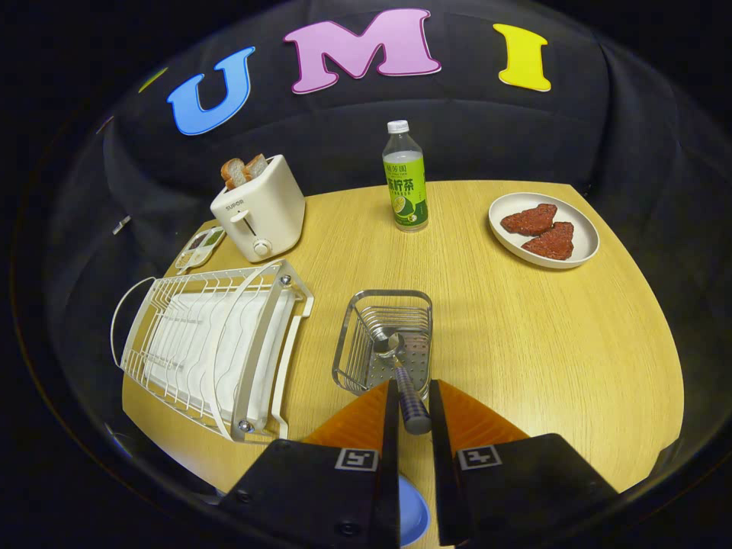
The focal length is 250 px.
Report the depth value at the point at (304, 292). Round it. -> 35 cm.
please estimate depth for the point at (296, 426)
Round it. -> 23 cm.
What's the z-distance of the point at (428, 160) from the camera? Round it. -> 57 cm.
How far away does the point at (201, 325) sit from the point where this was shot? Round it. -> 38 cm.
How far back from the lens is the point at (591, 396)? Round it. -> 15 cm.
